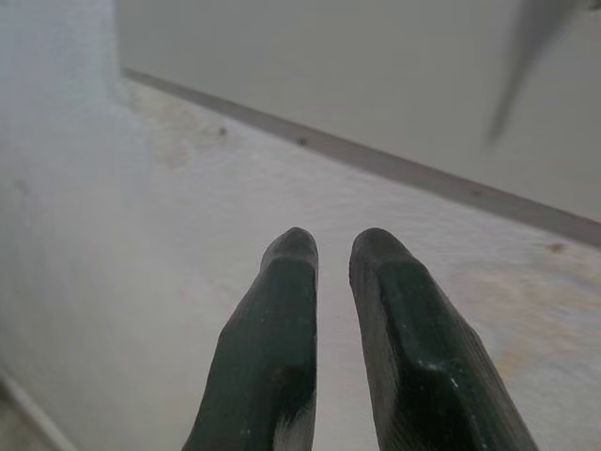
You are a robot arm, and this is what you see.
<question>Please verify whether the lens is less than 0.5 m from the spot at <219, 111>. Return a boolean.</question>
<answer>true</answer>
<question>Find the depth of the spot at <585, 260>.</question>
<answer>0.157 m</answer>
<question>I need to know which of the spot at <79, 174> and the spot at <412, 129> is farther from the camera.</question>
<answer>the spot at <79, 174></answer>
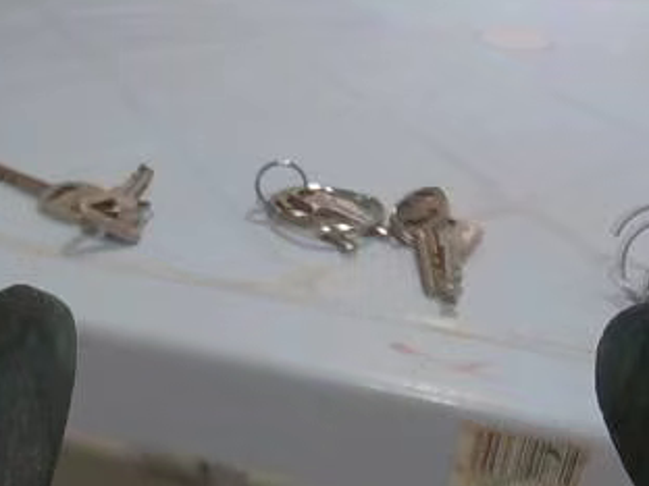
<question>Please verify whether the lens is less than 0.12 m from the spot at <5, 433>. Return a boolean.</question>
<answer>true</answer>
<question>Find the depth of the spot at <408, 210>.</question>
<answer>0.290 m</answer>
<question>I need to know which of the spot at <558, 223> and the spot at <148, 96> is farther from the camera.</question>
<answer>the spot at <148, 96></answer>
